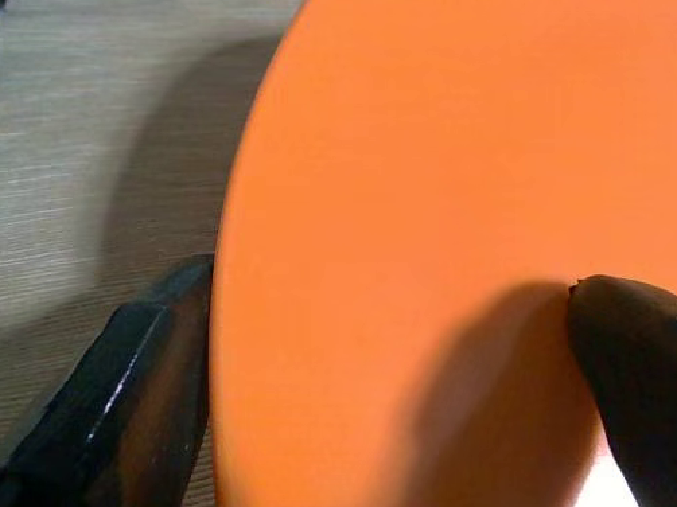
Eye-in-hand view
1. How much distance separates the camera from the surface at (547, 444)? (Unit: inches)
around 3.6 in
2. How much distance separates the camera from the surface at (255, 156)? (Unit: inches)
around 3.7 in
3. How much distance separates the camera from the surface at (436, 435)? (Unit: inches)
around 3.5 in
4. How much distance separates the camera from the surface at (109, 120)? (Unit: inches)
around 7.2 in
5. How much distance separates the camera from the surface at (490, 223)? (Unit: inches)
around 4.0 in
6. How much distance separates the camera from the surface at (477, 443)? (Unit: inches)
around 3.5 in
